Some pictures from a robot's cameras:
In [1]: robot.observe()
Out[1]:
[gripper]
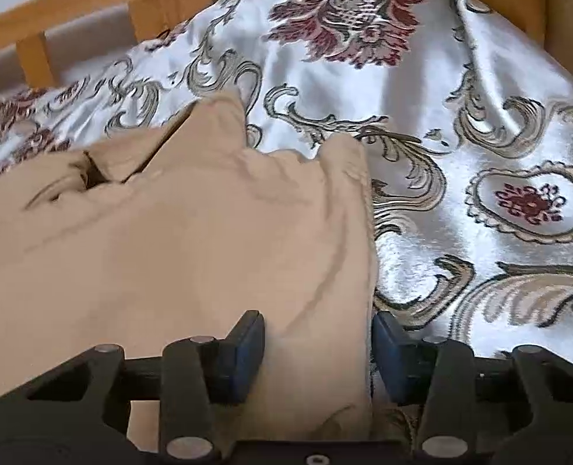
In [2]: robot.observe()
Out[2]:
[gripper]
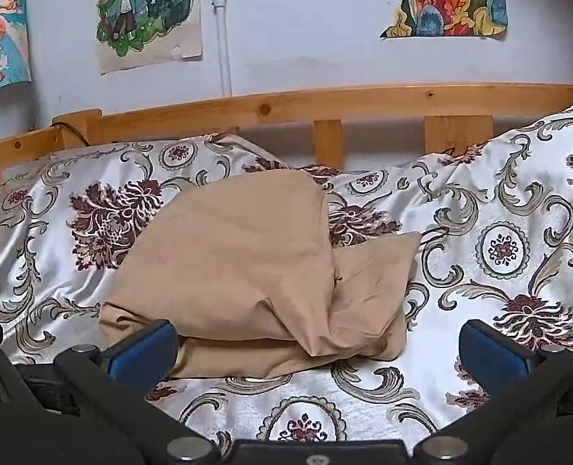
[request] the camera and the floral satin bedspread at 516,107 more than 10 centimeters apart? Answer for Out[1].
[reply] yep
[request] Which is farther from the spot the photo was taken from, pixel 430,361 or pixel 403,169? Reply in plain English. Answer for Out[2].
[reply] From the camera's viewpoint, the farther of pixel 430,361 and pixel 403,169 is pixel 403,169.
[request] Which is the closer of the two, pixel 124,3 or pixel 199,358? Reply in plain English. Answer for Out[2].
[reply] Measured from the camera, the closer of pixel 124,3 and pixel 199,358 is pixel 199,358.
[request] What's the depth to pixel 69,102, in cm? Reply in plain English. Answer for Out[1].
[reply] The z-distance from the camera to pixel 69,102 is 48.3 centimeters.
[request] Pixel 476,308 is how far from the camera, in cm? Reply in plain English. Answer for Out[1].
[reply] The distance from the camera to pixel 476,308 is 13.6 centimeters.
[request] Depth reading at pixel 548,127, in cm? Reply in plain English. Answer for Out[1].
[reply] The estimated depth of pixel 548,127 from the camera is 21.8 centimeters.
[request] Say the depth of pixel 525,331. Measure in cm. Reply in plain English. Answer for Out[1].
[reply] From where the picture was taken, pixel 525,331 is about 11.9 centimeters away.
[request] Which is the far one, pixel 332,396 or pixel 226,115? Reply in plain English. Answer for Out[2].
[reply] Between pixel 332,396 and pixel 226,115, the one lying at greater depth is pixel 226,115.
